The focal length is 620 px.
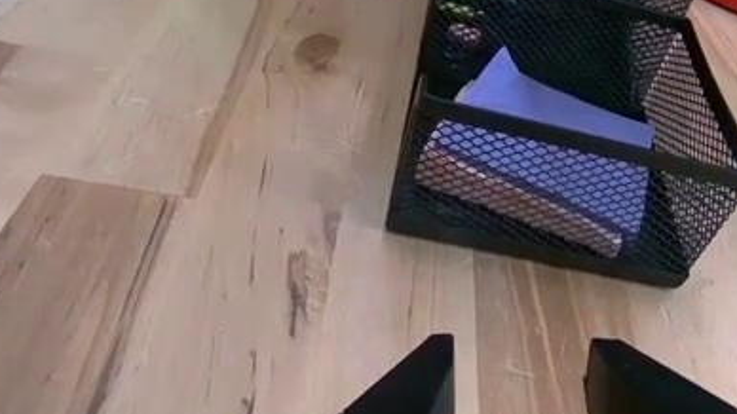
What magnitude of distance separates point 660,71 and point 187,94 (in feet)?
0.627

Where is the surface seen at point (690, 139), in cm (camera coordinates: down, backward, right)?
(-2.5, -21.2, 11.8)

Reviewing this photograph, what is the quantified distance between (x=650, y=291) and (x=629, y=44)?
4.41 inches

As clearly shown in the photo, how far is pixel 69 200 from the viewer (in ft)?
0.639

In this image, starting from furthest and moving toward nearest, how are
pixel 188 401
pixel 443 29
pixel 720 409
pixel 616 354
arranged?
pixel 443 29
pixel 188 401
pixel 616 354
pixel 720 409

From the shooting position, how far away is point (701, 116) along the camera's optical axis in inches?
8.03

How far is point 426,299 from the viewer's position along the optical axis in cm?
18.3

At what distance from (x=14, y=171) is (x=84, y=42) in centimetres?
7.5

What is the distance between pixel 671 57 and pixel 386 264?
0.154 meters

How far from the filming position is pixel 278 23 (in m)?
0.288

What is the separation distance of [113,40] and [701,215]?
0.225 metres

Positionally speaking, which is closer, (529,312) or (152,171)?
(529,312)

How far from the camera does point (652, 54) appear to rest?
25.2 cm

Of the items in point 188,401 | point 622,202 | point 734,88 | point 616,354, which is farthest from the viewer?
point 734,88

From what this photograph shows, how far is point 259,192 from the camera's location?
0.208m

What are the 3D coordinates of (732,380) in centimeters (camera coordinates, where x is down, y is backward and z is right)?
(5.4, -17.4, 11.3)

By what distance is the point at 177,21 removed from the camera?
276 mm

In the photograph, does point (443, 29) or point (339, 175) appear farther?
point (443, 29)

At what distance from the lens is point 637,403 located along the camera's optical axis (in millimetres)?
73

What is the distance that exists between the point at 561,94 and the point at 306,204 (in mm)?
123

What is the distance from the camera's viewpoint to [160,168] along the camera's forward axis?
8.27 inches

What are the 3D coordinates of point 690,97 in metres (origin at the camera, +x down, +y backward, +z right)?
(-0.042, -0.219, 0.121)

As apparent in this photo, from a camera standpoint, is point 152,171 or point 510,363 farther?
point 152,171
